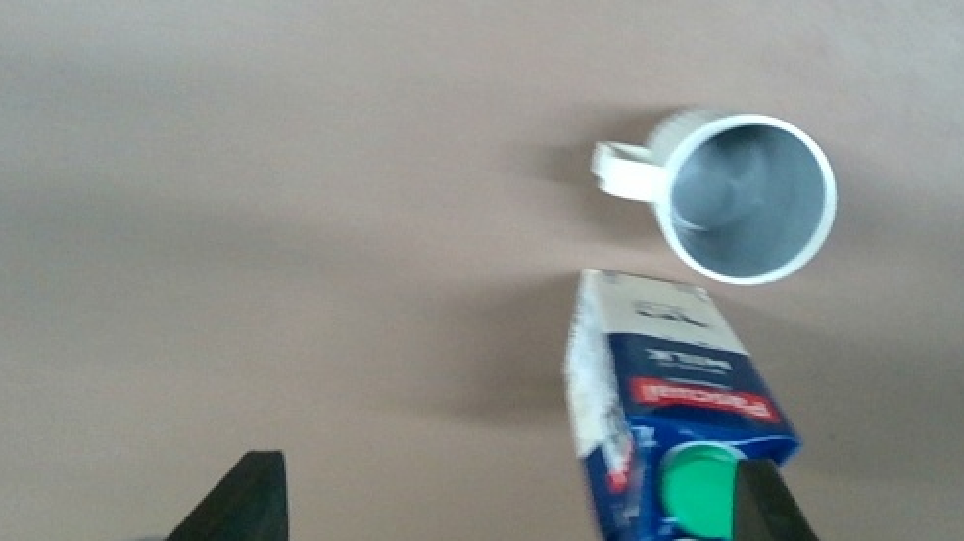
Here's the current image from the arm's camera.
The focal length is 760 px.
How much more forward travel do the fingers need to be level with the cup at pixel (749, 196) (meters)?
Estimated 0.291 meters.
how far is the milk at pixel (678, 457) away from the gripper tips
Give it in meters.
Close to 0.135 meters.
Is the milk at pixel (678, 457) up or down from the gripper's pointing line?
It's down in the gripper's frame.
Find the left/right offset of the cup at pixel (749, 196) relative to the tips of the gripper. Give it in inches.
It's 4.8 inches to the right.
